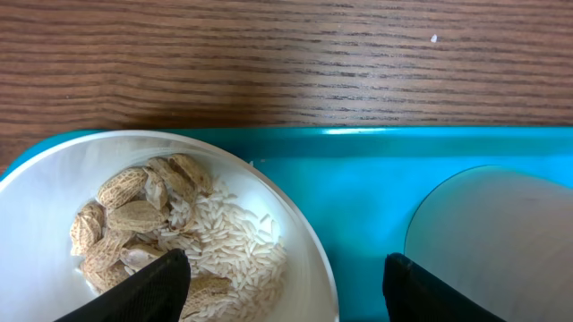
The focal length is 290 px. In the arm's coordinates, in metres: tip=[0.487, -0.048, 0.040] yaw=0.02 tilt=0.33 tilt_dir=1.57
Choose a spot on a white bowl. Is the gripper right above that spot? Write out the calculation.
White bowl: at (55, 182)
Going straight down, the gripper lands at: (284, 231)
Gap right in the image ≈ -0.078 m
Gap up in the image ≈ 0.026 m
Image right, in the arm's axes = (cos(yaw), sin(yaw)) = (cos(0.02), sin(0.02)) = (1.000, 0.020)
Image up, in the arm's axes = (-sin(yaw), cos(yaw)) = (-0.020, 1.000)
Move = gap right * image right + gap up * image up = -0.078 * (1.000, 0.020) + 0.026 * (-0.020, 1.000) = (-0.079, 0.024) m
Target = tip + move = (0.487, -0.048) + (-0.079, 0.024) = (0.408, -0.024) m
Distance to move = sqrt((-0.079)^2 + 0.024^2) = 0.083 m
Lined up (within 0.02 m)? 0.083 >= 0.02, so no
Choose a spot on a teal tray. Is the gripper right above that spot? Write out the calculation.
Teal tray: at (356, 174)
Going straight down, the gripper lands at: (284, 231)
Gap right in the image ≈ 0.032 m
Gap up in the image ≈ 0.023 m
Image right, in the arm's axes = (cos(yaw), sin(yaw)) = (cos(0.02), sin(0.02)) = (1.000, 0.020)
Image up, in the arm's axes = (-sin(yaw), cos(yaw)) = (-0.020, 1.000)
Move = gap right * image right + gap up * image up = 0.032 * (1.000, 0.020) + 0.023 * (-0.020, 1.000) = (0.032, 0.024) m
Target = tip + move = (0.487, -0.048) + (0.032, 0.024) = (0.519, -0.024) m
Distance to move = sqrt(0.032^2 + 0.024^2) = 0.040 m
Lined up (within 0.02 m)? 0.040 >= 0.02, so no
